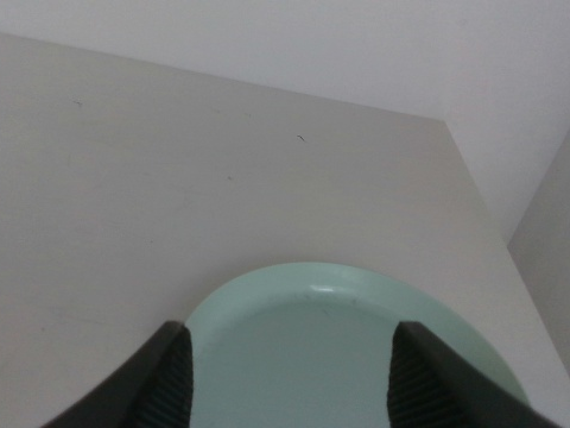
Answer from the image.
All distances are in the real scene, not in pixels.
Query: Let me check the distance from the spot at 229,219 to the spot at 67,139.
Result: 15.8 cm
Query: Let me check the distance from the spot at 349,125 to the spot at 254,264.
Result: 26.7 cm
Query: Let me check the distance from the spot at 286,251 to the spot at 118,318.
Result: 12.8 cm
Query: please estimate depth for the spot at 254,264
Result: 36.2 cm
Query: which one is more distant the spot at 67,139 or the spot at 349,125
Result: The spot at 349,125
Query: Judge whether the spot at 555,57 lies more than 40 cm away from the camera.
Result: Yes
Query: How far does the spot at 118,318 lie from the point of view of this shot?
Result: 30.1 cm
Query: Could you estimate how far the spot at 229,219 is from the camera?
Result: 39.8 cm
